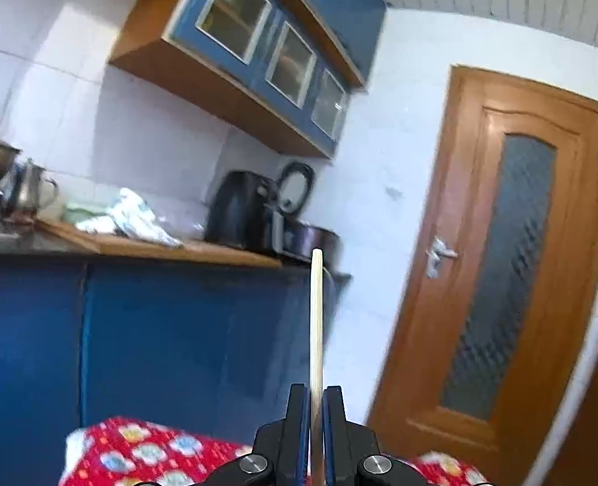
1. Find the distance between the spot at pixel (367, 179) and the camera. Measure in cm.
163.9 centimeters
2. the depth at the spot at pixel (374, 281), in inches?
61.7 inches
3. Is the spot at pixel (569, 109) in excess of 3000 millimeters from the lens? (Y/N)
N
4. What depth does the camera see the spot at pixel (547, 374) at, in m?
1.149 meters
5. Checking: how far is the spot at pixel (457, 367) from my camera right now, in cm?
133.4 centimeters
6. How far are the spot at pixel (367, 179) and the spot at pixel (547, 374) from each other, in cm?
121.8 centimeters
